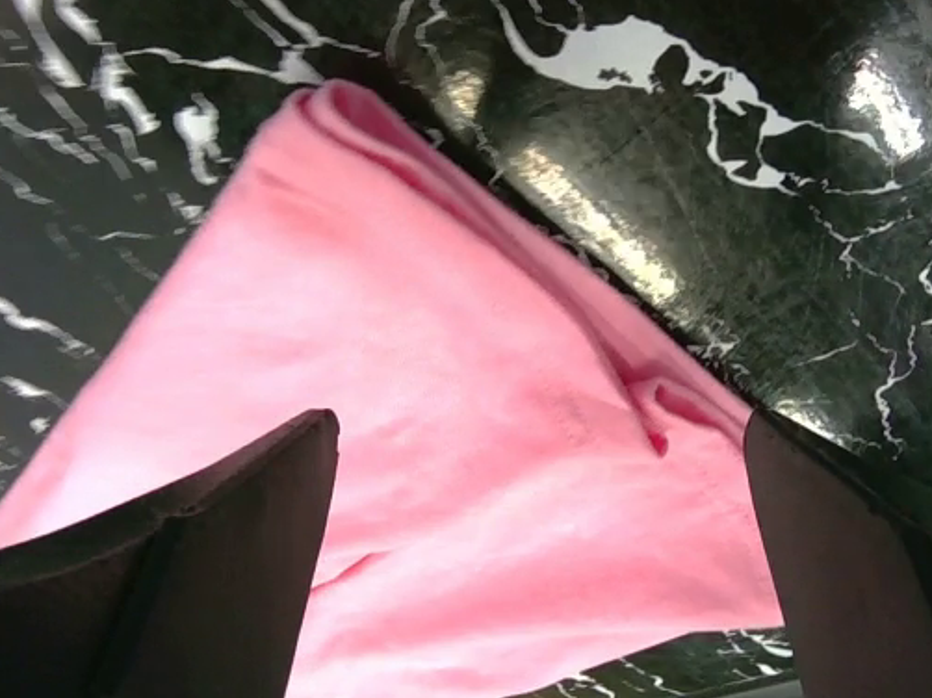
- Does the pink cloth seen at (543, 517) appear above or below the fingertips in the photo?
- below
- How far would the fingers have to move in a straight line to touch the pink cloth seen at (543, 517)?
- approximately 11.0 centimeters
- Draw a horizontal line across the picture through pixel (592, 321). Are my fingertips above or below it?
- below
